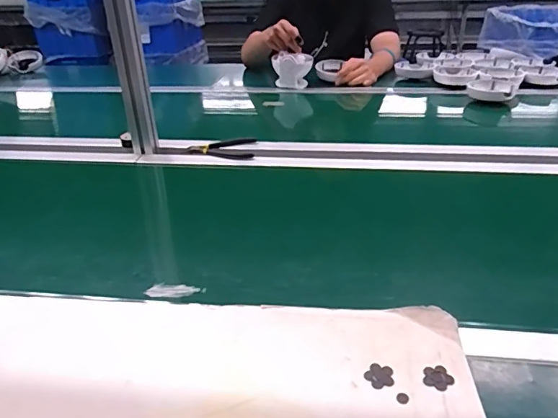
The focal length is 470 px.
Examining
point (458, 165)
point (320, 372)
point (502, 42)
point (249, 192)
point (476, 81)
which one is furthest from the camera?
point (502, 42)

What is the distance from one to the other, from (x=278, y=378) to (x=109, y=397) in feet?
0.502

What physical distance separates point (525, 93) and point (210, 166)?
2.877ft

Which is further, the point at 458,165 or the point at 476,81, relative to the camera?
the point at 476,81

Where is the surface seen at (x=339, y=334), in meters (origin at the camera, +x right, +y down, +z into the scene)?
(0.062, 0.127, 0.474)

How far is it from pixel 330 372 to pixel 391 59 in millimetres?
1221

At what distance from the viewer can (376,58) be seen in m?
1.407

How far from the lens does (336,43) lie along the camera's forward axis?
1.880m

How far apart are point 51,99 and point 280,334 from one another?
1.949 meters

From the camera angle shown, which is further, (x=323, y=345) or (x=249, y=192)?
(x=249, y=192)

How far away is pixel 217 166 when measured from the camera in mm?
923

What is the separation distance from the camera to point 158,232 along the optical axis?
39.24 inches

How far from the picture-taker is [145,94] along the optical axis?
930 mm

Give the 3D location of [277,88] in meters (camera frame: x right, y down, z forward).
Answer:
(-0.005, -0.356, 1.376)

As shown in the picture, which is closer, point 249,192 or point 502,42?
point 249,192

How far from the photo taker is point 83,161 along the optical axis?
0.941 m

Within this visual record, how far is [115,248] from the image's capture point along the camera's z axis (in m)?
0.963

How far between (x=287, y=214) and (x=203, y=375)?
0.643m

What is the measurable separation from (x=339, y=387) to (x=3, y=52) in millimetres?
1763

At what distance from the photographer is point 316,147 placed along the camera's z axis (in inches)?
37.14

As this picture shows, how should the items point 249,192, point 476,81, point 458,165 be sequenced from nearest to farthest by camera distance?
point 458,165
point 249,192
point 476,81

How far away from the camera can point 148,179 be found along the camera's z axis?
93.7cm

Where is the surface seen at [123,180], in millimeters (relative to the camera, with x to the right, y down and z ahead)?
(-311, -57, 932)
